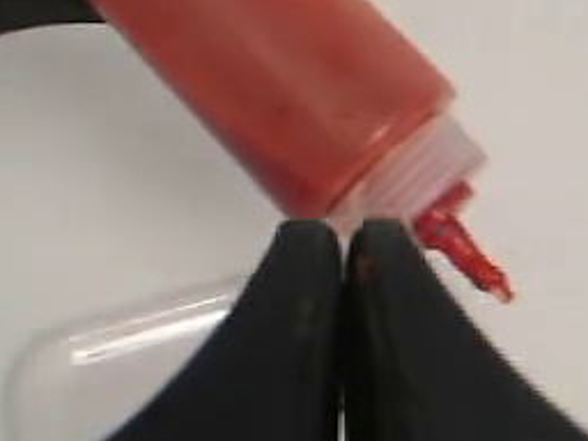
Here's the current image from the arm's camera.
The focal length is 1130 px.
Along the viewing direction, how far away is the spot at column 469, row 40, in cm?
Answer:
67.5cm, roughly.
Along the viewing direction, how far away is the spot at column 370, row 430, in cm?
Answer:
9.2cm, roughly.
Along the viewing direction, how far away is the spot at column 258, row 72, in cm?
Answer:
30.9cm, roughly.
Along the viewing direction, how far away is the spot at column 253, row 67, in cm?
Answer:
31.0cm, roughly.
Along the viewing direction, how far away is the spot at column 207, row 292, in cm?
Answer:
54.1cm, roughly.
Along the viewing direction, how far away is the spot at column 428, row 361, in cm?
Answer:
8.8cm, roughly.
